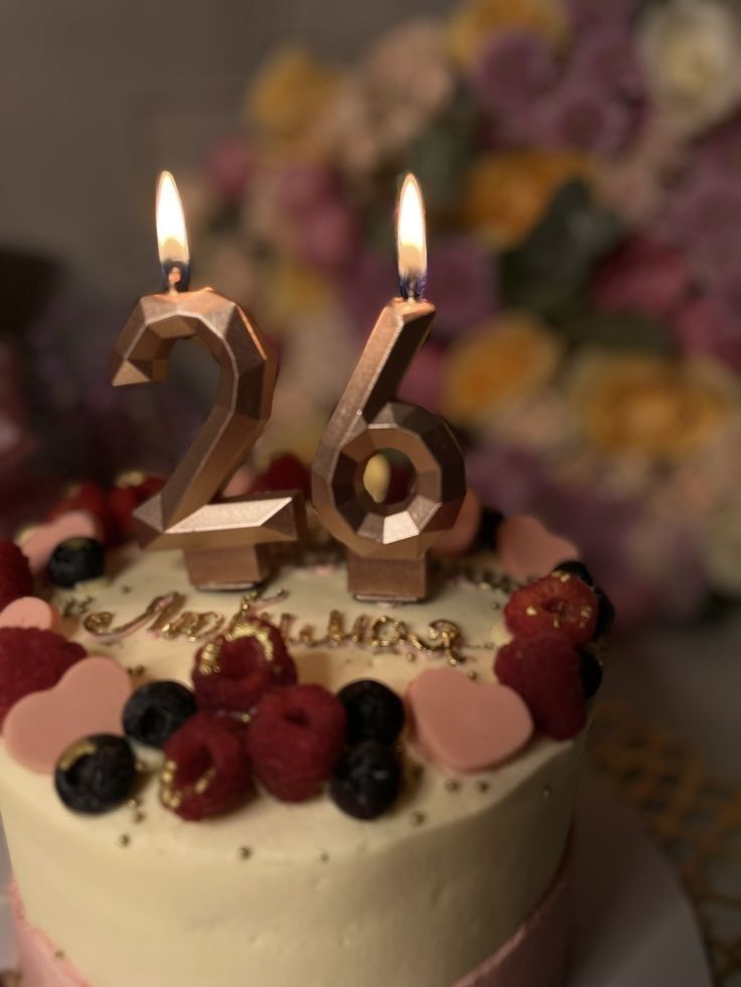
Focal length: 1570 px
The distance of the raspberry @ <296, 739> from the green leaf @ <559, 253> is about 25 cm.
Comparing the pink fondant heart @ <466, 720> with the green leaf @ <559, 253>, the object at greater depth is the green leaf.
A string stretched from the yellow rose @ <647, 404> to the number 6 candle @ <391, 429> would measure 20 cm.
The camera sees the point at <310, 277> at a depth of 57 cm.
The distance between the lens and the point at <389, 87> is 52 cm.
The distance separating the pink fondant heart @ <466, 720> and the point at <389, 87> is roughly 27 cm.
